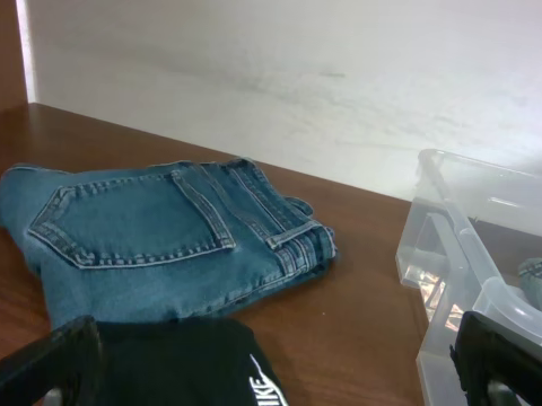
| forward distance from the gripper tips along the tool axis to the black garment at column 192, row 362 | 10.2cm |
| the white logo at column 267, row 385 forward distance from tips along the tool axis | 9.3cm |
| the container at column 496, row 215 ahead of fingertips along the approach axis | 30.6cm |
| sideways move to the container at column 496, row 215 | right 24.9cm |
| remaining TCP advance to the jeans at column 162, row 243 | 19.4cm |
| up/down move to align with the black garment at column 192, row 362 (tool frame) | down 13.1cm |
